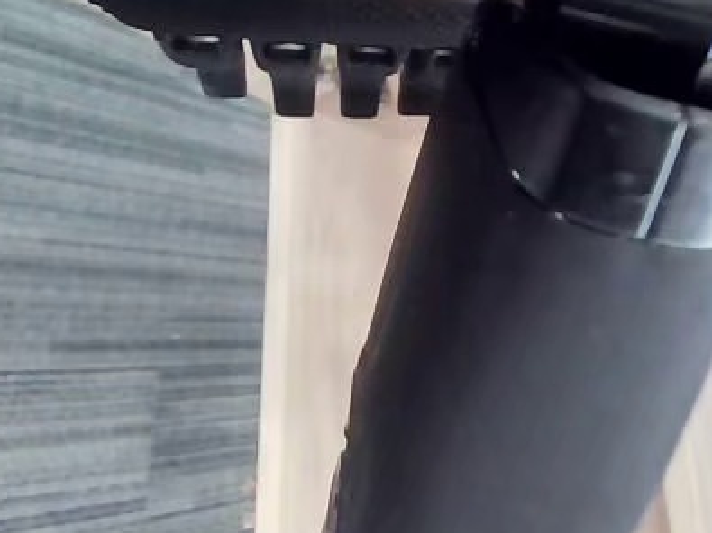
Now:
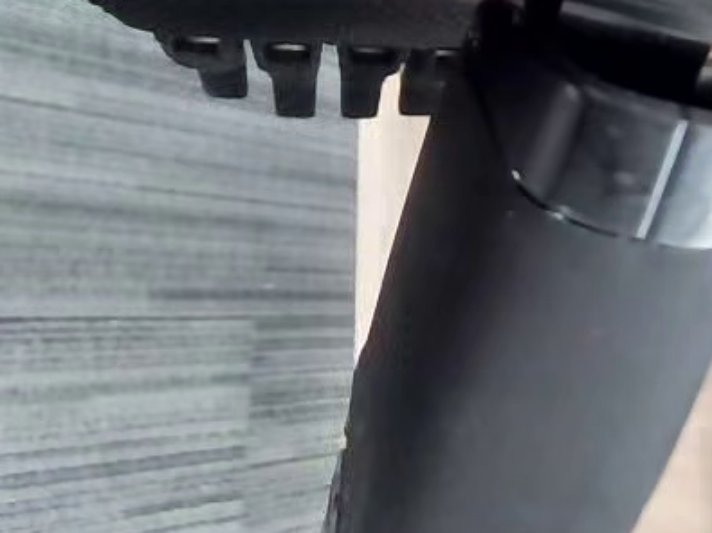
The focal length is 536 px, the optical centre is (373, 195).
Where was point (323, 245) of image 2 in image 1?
[233, 295]
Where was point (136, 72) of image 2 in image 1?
[49, 130]
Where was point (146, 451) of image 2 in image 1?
[42, 507]
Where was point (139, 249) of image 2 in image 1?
[43, 302]
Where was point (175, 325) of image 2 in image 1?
[78, 377]
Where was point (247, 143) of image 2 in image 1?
[159, 197]
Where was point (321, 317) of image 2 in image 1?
[228, 366]
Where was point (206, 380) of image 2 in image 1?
[108, 432]
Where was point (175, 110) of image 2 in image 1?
[87, 166]
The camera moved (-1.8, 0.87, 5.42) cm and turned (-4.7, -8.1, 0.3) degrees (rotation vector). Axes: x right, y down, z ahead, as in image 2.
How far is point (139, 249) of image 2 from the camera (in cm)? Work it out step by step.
In image 1: (43, 302)
Lens distortion: small
Corrected for the turn = (43, 302) rotated by (4.7, 8.1, -0.3) degrees = (143, 252)
Parallax in x = 143 - 139 = 4 px, too small to triangulate
Depth by eye ≈ 50.3 cm
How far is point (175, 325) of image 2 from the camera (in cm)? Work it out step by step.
In image 1: (78, 377)
Lens distortion: small
Corrected for the turn = (78, 377) rotated by (4.7, 8.1, -0.3) degrees = (176, 321)
Parallax in y = 321 - 325 = -4 px, too small to triangulate
Depth by eye ≈ 50.9 cm
